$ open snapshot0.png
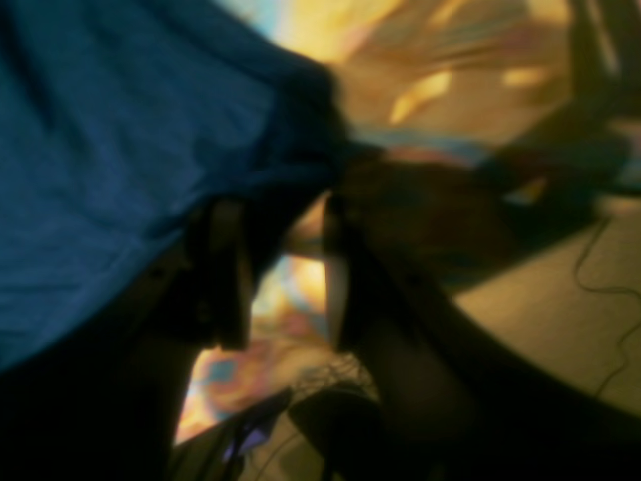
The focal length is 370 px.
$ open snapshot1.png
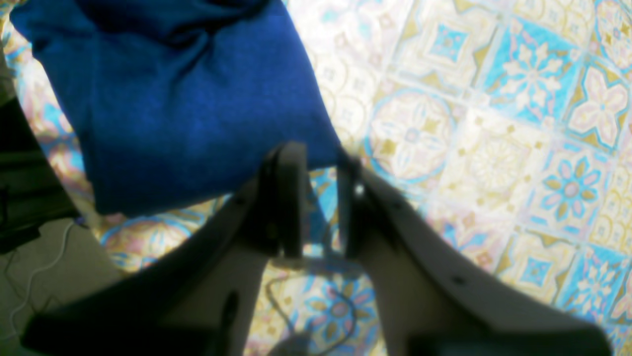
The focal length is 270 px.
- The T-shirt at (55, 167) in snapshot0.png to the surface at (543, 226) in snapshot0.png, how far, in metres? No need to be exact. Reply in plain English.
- Close to 0.18 m.
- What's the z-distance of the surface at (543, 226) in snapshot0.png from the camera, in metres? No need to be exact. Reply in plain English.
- Close to 0.13 m.
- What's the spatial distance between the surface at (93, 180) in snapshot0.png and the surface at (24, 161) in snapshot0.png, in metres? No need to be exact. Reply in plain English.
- Around 0.04 m.
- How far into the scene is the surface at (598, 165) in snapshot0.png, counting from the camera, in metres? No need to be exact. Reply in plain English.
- Somewhere near 0.12 m.
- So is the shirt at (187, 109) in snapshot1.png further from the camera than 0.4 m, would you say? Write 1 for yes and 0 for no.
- 0
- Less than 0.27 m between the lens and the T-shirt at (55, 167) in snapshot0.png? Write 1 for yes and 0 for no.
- 1
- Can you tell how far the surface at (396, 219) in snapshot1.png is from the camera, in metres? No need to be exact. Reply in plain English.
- That's 0.07 m.
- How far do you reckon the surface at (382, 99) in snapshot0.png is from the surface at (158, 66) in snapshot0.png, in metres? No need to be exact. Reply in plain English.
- ~0.08 m
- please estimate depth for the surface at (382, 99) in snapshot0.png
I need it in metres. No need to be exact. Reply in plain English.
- 0.12 m from the camera.
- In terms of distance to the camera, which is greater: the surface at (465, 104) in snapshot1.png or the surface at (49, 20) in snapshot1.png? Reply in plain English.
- The surface at (465, 104) in snapshot1.png, it's more distant.
